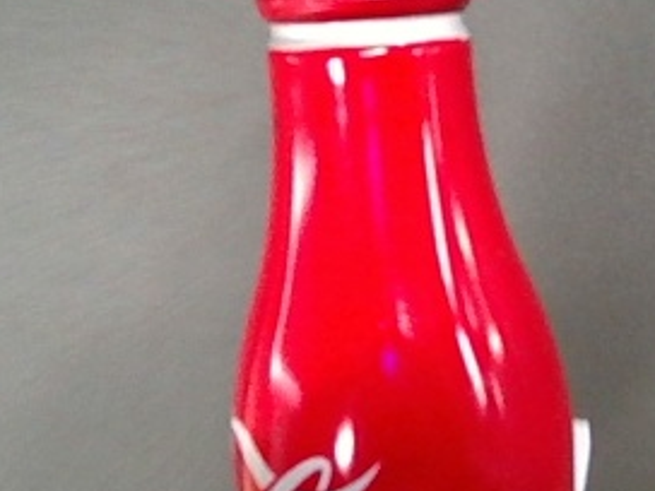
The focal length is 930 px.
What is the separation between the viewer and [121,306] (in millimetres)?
226

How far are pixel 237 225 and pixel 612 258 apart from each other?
8.5 centimetres

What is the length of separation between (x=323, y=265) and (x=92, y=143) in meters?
0.12

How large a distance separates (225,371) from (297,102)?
11.9cm

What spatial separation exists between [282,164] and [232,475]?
127 mm

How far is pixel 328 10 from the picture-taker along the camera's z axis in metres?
0.11

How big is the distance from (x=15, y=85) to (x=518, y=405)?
0.15 m

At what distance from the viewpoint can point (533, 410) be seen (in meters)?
0.12

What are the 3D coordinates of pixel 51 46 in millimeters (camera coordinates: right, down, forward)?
(-59, -43, 216)

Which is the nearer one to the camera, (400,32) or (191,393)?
(400,32)

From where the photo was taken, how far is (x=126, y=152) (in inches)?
8.58

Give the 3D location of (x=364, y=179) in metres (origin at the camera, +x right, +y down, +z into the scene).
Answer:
(0.005, -0.008, 0.116)

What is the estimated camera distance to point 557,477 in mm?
127

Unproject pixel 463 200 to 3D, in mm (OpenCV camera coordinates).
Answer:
(18, -6, 119)

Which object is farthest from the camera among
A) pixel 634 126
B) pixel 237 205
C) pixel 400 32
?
pixel 237 205

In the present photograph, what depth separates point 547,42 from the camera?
0.640 feet

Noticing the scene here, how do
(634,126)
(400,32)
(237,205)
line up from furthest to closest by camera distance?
(237,205)
(634,126)
(400,32)

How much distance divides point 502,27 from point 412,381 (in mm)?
106

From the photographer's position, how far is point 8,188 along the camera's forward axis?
0.738 ft

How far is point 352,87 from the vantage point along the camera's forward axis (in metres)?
0.11

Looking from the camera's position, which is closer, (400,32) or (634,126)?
(400,32)

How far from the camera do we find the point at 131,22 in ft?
0.69
